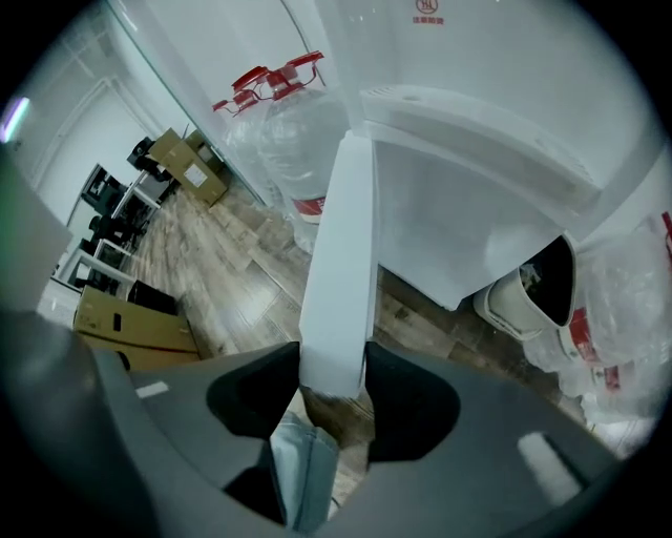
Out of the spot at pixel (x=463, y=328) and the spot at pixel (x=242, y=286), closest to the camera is the spot at pixel (x=463, y=328).
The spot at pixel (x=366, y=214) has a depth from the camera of 120 mm.
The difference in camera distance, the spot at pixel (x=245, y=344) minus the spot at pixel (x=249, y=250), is -193 mm.
